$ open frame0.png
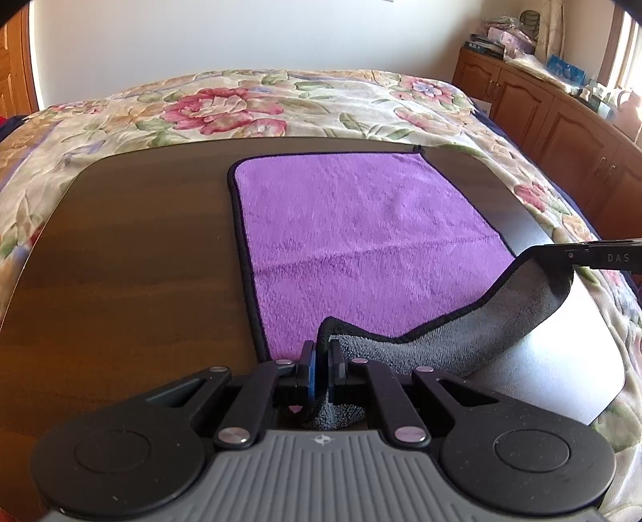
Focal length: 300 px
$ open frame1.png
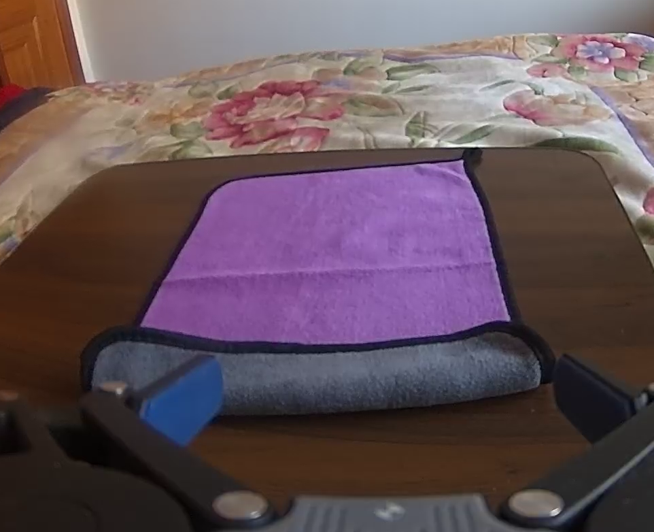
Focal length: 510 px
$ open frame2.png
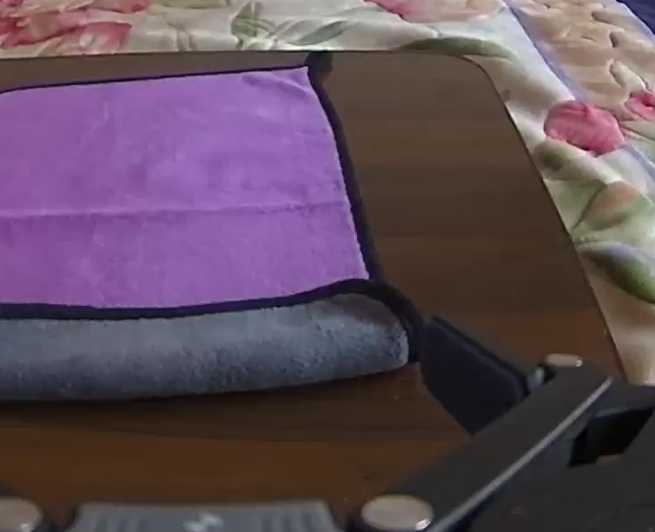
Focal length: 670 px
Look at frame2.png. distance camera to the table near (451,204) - 39.8 cm
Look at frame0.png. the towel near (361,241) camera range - 26.0 cm
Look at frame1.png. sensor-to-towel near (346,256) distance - 40.5 cm
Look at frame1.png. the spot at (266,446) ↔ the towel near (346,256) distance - 17.8 cm
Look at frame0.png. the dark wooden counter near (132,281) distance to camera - 20.5 cm
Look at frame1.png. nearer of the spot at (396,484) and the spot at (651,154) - the spot at (396,484)
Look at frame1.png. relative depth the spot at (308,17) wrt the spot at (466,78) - 81.7 cm
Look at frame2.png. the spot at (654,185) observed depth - 43.8 cm
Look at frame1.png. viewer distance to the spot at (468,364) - 27.7 cm
